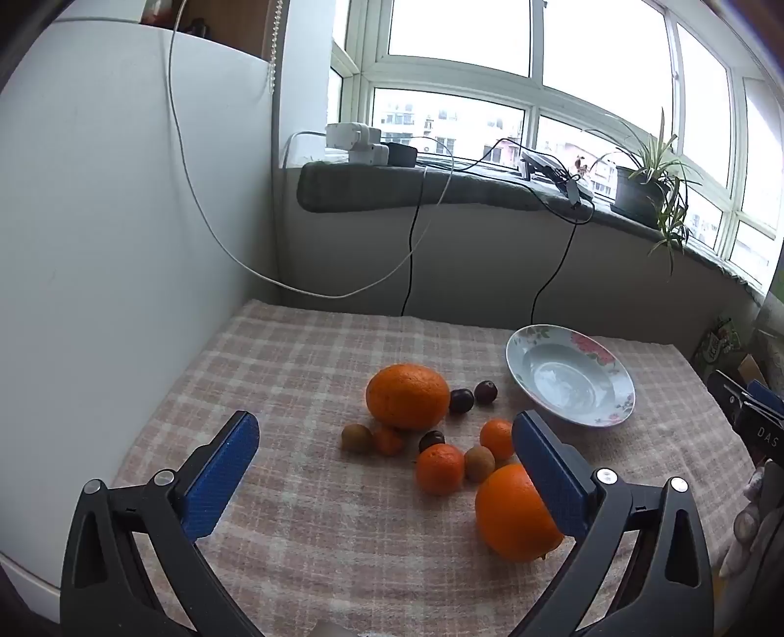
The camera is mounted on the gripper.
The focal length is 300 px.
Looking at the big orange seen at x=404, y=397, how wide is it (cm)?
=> Somewhere near 7.1 centimetres.
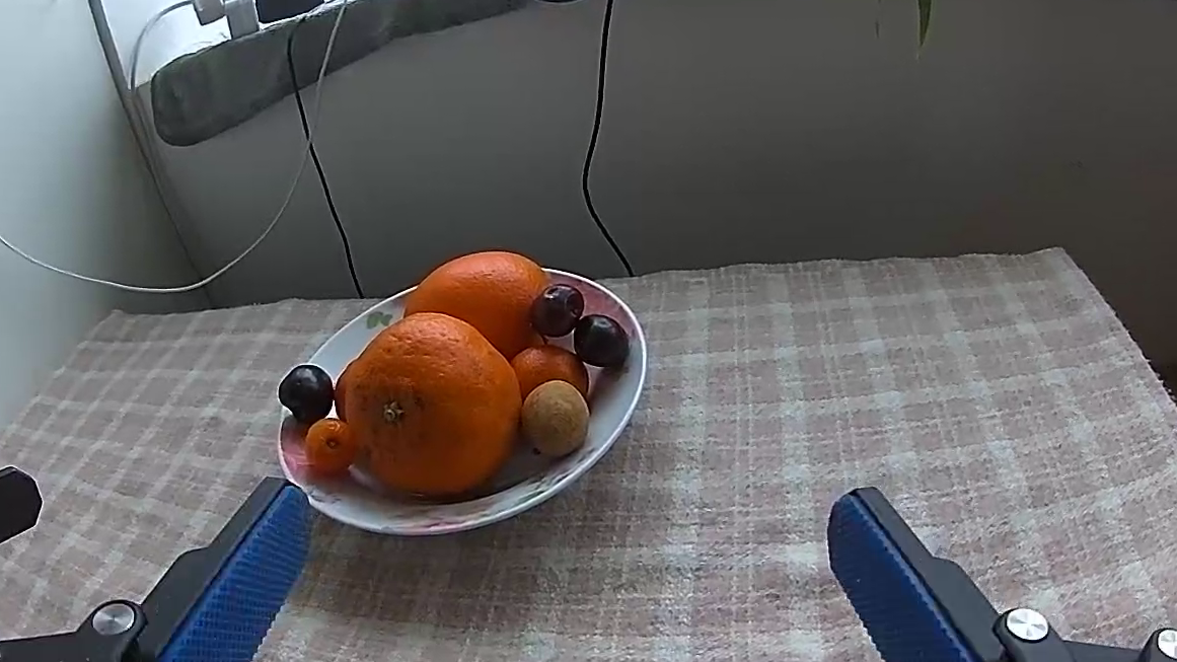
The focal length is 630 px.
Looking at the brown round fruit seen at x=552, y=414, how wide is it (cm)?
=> Somewhere near 2.6 centimetres.
